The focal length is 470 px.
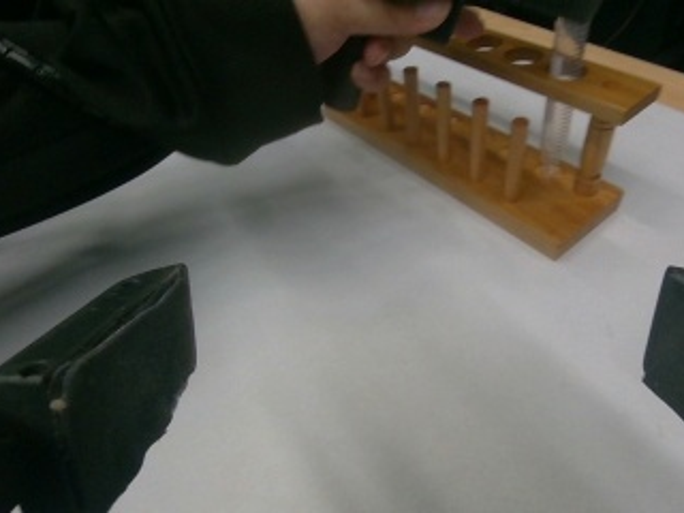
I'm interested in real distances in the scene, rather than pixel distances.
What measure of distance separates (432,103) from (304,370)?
24.9 cm

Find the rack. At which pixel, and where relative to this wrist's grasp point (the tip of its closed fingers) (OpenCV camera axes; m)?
(516, 187), offset (0.091, -0.049, 0.166)

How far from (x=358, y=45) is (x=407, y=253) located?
0.410 feet

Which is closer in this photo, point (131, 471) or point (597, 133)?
point (131, 471)

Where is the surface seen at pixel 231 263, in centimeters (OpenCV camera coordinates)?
(-7.1, 0.5, 30.8)

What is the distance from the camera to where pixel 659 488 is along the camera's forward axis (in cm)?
18.2

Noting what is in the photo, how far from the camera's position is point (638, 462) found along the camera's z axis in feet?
0.62

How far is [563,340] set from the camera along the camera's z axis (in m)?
0.23

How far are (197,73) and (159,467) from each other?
189mm

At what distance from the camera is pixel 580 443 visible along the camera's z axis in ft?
0.65

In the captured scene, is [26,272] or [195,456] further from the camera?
[26,272]

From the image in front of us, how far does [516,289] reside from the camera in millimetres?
261

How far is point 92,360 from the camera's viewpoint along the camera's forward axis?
0.06m

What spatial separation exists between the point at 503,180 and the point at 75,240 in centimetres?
30.5

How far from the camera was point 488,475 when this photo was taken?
0.646ft

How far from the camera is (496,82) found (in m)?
0.42

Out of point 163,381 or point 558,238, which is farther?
point 558,238

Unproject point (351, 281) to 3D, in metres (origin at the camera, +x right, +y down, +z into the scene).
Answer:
(0.006, 0.015, 0.284)
